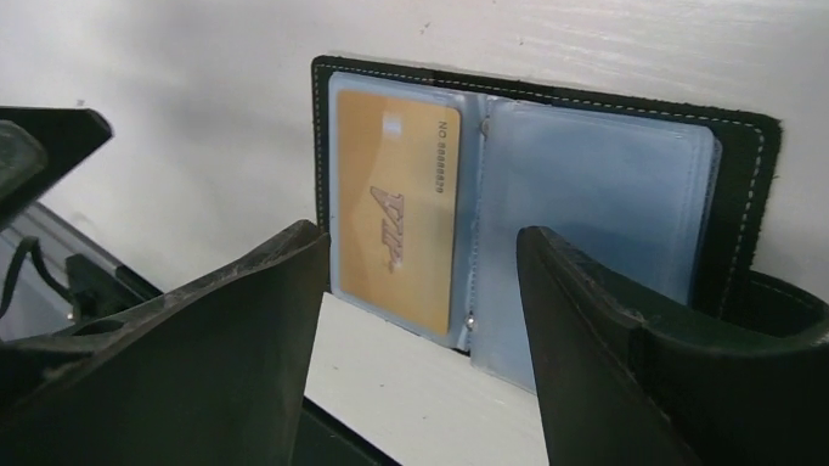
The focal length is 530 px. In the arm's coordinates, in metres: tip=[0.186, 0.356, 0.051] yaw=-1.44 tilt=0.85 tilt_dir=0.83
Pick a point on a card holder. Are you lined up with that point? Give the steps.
Card holder: pixel (463, 158)
Going straight down, the gripper lands at: (479, 206)
Error right in the image ~ -0.006 m
Error up in the image ~ 0.015 m
Image right, in the arm's axes = (cos(yaw), sin(yaw)) = (cos(-1.44), sin(-1.44)) = (0.130, -0.991)
Image up, in the arm's axes = (-sin(yaw), cos(yaw)) = (0.991, 0.130)
Move = error right * image right + error up * image up = -0.006 * (0.130, -0.991) + 0.015 * (0.991, 0.130) = (0.014, 0.008) m
Goal = tip + move = (0.186, 0.356) + (0.014, 0.008) = (0.200, 0.364) m
Distance to move = sqrt(0.014**2 + 0.008**2) = 0.016 m
Lined up (within 0.02 m)? 0.016 < 0.02, so yes
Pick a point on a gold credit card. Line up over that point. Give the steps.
Gold credit card: pixel (399, 136)
Going straight down, the gripper lands at: (479, 206)
Error right in the image ~ -0.033 m
Error up in the image ~ 0.019 m
Image right, in the arm's axes = (cos(yaw), sin(yaw)) = (cos(-1.44), sin(-1.44)) = (0.130, -0.991)
Image up, in the arm's axes = (-sin(yaw), cos(yaw)) = (0.991, 0.130)
Move = error right * image right + error up * image up = -0.033 * (0.130, -0.991) + 0.019 * (0.991, 0.130) = (0.015, 0.035) m
Goal = tip + move = (0.186, 0.356) + (0.015, 0.035) = (0.201, 0.391) m
Distance to move = sqrt(0.015**2 + 0.035**2) = 0.038 m
Already lined up (within 0.02 m)? 0.038 >= 0.02, so no
